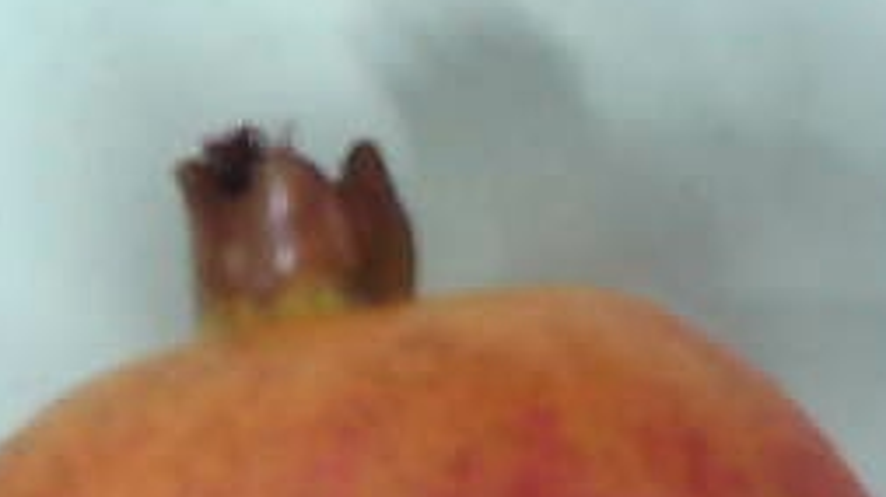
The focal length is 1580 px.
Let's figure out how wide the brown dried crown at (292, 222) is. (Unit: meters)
approximately 0.015 m

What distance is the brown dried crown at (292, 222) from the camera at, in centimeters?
approximately 10.4 cm

